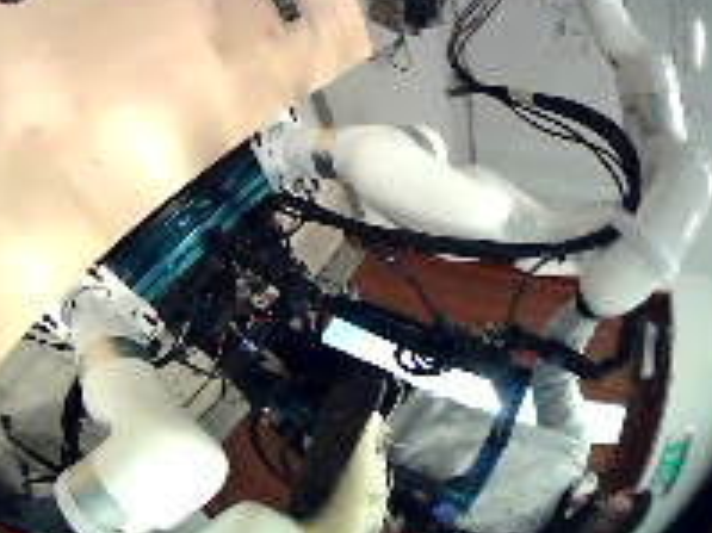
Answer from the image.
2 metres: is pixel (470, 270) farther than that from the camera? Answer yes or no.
No.
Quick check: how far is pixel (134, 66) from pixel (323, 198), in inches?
It's about 57.6 inches.
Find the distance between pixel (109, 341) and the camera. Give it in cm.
Maybe 23.6 centimetres.
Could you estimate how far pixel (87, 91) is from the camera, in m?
About 0.167 metres.
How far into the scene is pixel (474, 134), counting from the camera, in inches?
Pixel (474, 134) sits about 42.3 inches away.
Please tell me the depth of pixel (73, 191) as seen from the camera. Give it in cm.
Roughly 20.2 centimetres from the viewpoint.
